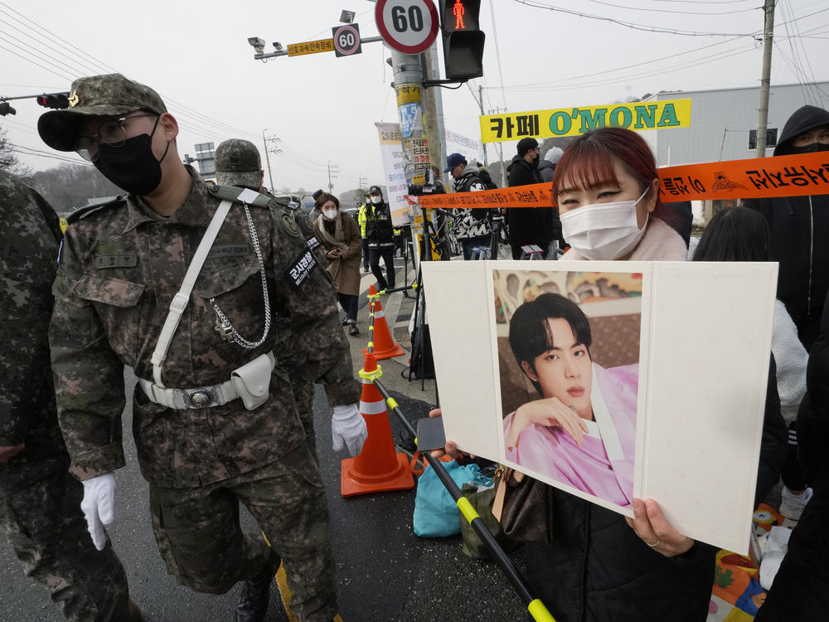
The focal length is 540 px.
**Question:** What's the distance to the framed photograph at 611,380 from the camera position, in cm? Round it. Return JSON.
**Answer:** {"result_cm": 97}

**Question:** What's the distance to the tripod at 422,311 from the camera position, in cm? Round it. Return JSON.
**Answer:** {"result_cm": 351}

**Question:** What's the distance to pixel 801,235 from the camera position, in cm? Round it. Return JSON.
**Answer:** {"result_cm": 224}

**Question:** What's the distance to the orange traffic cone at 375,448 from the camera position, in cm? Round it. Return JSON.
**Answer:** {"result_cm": 264}

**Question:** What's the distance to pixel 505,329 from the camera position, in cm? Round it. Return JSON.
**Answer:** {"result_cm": 108}

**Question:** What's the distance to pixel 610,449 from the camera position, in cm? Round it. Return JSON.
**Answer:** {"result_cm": 99}

